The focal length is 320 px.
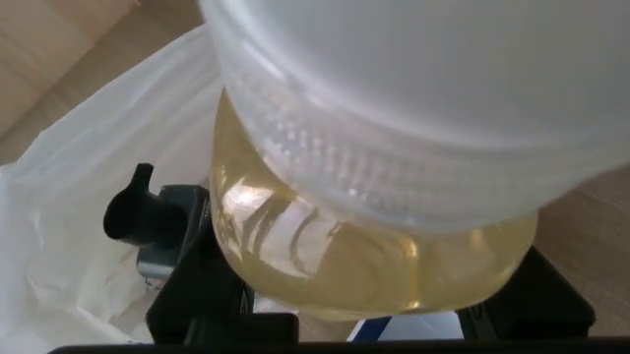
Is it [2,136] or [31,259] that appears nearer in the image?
[31,259]

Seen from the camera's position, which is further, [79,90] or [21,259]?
[79,90]

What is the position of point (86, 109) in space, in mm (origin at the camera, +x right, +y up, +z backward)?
(-157, 45, -218)

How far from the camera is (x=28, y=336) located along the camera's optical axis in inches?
8.32

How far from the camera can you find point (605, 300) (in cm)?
20.9

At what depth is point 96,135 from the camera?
22.3 cm

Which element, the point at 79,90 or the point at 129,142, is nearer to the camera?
the point at 129,142

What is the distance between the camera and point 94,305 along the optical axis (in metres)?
0.28

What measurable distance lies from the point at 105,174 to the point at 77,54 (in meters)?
0.37

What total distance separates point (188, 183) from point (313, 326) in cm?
17.5

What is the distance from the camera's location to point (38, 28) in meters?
0.46

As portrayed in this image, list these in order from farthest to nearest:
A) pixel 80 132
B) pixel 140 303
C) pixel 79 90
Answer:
pixel 79 90, pixel 140 303, pixel 80 132

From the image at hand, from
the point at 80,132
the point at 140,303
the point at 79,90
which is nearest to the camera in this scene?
the point at 80,132

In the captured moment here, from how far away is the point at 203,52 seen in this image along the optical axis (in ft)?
0.82

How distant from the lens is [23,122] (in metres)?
0.48

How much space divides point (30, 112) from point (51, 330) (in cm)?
42.3

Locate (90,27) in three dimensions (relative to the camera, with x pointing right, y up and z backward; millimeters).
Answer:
(-354, 233, -499)

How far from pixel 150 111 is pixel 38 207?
0.10 meters

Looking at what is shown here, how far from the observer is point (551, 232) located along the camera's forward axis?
234 mm

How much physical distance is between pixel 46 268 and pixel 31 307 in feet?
0.12

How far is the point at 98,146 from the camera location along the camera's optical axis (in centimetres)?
22.8

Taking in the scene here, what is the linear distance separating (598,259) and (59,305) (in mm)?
395

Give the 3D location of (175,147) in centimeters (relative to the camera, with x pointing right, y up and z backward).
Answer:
(-12.1, 2.4, -27.7)
